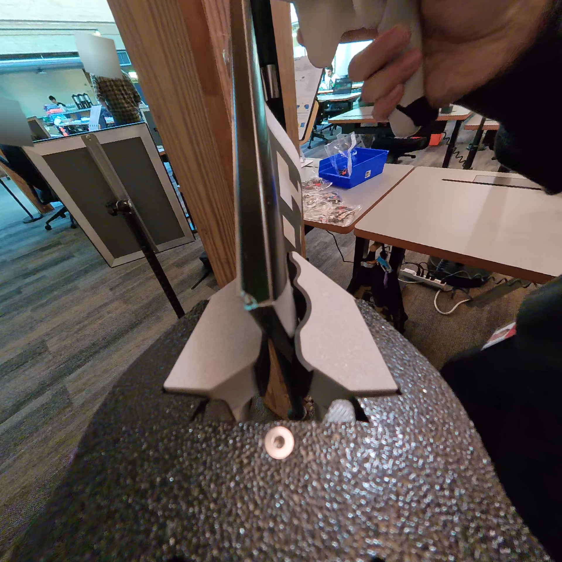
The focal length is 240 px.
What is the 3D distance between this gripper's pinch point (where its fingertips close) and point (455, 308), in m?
1.690

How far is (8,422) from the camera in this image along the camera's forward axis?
4.075 ft

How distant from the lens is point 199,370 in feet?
0.227

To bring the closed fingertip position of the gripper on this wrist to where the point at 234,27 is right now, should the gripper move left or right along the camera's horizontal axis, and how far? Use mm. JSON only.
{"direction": "left", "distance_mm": 22}

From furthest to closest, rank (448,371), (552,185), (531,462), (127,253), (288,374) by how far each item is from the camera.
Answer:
(127,253), (448,371), (531,462), (552,185), (288,374)

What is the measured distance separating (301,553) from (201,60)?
39.6 cm

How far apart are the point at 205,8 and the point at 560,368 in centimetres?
55.1

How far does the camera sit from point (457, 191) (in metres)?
1.014

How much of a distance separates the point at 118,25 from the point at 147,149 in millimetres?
272

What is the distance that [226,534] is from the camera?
39 mm

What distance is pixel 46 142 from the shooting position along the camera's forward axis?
0.491m

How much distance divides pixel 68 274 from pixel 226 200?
2.754 m

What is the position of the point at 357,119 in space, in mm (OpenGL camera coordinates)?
(768, 1618, -2358)

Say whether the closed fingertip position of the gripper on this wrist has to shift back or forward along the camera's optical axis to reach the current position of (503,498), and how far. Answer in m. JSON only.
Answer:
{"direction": "back", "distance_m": 0.107}

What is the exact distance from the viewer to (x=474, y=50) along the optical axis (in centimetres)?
17.6

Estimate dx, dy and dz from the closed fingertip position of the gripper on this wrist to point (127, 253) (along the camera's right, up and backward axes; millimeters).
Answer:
(-436, 64, -517)

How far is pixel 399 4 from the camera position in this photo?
0.533 feet

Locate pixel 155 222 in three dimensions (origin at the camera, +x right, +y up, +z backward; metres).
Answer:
(-0.349, 0.164, -0.655)

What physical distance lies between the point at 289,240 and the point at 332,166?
133.4 centimetres

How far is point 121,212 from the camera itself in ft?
1.917

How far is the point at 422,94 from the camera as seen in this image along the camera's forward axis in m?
0.200

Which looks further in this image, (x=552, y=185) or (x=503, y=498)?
(x=552, y=185)

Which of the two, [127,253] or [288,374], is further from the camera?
[127,253]

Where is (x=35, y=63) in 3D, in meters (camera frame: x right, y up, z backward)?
(-4.339, 3.837, -4.163)

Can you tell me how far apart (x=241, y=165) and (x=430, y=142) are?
481.3 cm

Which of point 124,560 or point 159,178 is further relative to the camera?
point 159,178

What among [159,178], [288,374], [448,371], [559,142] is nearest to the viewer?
[288,374]
